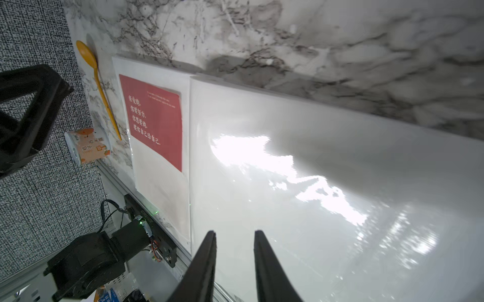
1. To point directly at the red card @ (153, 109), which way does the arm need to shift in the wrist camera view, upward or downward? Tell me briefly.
Up in the wrist-cam view.
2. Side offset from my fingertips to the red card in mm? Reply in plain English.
111 mm to the left to line up with the red card.
